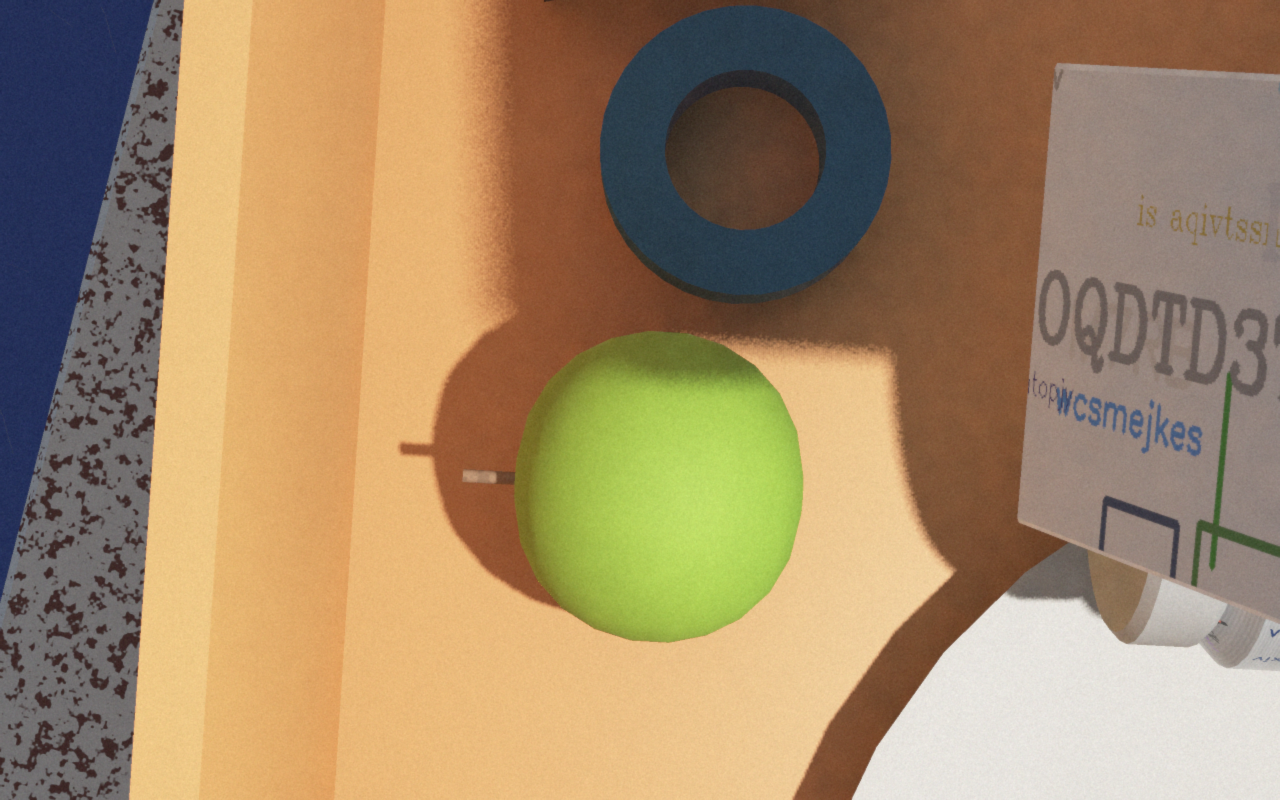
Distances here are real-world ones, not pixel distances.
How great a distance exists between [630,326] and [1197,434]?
221 mm

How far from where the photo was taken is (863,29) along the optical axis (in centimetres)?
52.4

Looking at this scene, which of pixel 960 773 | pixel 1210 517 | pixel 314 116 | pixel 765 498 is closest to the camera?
pixel 1210 517

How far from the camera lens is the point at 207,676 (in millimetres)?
350

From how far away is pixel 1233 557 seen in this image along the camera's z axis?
0.30 metres

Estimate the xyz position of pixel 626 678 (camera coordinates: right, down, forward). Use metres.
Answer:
(-0.003, 0.057, 0.516)

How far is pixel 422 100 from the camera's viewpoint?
0.52 meters

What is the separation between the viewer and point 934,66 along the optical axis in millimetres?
523

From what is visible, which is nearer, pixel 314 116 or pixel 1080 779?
pixel 314 116

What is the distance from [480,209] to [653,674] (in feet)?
0.33

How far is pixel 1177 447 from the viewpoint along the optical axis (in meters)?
0.32

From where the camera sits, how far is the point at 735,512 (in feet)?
1.52

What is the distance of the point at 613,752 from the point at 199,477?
18.3cm

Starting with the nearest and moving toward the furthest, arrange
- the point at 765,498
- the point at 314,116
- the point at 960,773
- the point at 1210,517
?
the point at 1210,517 < the point at 314,116 < the point at 765,498 < the point at 960,773

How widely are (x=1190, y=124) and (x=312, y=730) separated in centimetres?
22.5

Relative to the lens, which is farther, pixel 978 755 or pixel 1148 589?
pixel 978 755

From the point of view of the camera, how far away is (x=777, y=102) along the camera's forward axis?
1.715 ft

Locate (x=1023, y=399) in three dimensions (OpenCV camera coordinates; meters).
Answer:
(0.078, 0.000, 0.519)

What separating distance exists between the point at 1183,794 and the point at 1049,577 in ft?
0.18

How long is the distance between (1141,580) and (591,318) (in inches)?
5.42

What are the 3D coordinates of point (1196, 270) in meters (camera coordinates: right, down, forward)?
(0.068, -0.016, 0.312)

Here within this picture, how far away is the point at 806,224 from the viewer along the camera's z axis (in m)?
0.50
